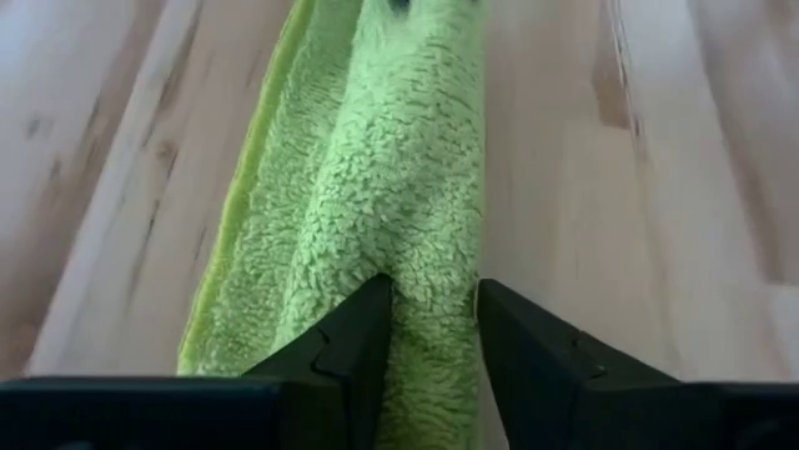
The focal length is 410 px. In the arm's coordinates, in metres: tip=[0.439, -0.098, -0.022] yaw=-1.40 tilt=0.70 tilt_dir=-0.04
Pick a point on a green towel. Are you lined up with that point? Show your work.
Green towel: pixel (353, 205)
Where the gripper would land if lowered vertically: (440, 300)
Error right in the picture ≈ -0.025 m
Error up in the picture ≈ 0.022 m
Picture right, in the arm's axes = (cos(yaw), sin(yaw)) = (cos(-1.40), sin(-1.40)) = (0.170, -0.985)
Picture up, in the arm's axes = (-sin(yaw), cos(yaw)) = (0.985, 0.170)
Move = error right * picture right + error up * picture up = -0.025 * (0.170, -0.985) + 0.022 * (0.985, 0.170) = (0.017, 0.028) m
Goal = tip + move = (0.439, -0.098) + (0.017, 0.028) = (0.456, -0.070) m
Length of the move = sqrt(0.017^2 + 0.028^2) = 0.033 m
Lined up (within 0.02 m)? 0.033 >= 0.02, so no
